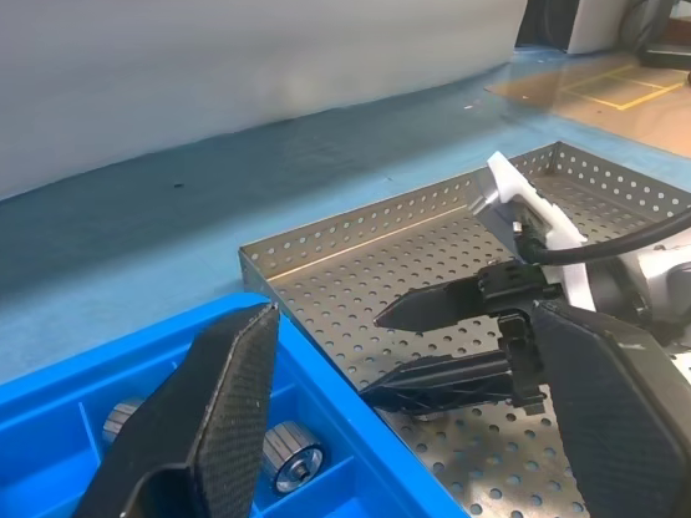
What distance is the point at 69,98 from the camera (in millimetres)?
512

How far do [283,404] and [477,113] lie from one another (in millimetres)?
577

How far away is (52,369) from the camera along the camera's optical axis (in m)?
0.25

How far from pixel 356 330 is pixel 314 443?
0.13 metres

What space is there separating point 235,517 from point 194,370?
0.02 m

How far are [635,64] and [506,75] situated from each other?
27.1cm

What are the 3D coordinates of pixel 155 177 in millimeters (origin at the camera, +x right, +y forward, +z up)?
(-215, 556, 92)

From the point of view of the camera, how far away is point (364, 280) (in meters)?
0.41

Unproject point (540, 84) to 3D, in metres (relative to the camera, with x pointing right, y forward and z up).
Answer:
(0.328, 0.816, 0.294)

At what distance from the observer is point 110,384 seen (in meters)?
0.26

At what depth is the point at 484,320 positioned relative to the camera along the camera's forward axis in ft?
1.19

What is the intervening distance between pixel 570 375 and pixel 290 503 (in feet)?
0.56

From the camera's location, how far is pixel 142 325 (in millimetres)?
361

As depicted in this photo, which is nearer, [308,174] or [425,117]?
[308,174]

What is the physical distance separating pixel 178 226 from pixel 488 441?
340mm

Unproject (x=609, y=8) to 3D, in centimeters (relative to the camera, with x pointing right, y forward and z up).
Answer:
(50.0, 91.8, 47.7)

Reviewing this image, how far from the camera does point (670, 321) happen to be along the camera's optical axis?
0.688 feet

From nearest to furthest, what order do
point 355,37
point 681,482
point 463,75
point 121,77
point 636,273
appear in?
point 681,482 < point 636,273 < point 121,77 < point 355,37 < point 463,75

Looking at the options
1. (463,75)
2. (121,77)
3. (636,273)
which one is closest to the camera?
(636,273)

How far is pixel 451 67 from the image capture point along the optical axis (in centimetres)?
79.4

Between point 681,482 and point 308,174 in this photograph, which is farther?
point 308,174

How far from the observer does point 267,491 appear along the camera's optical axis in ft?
0.80

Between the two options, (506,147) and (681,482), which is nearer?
(681,482)
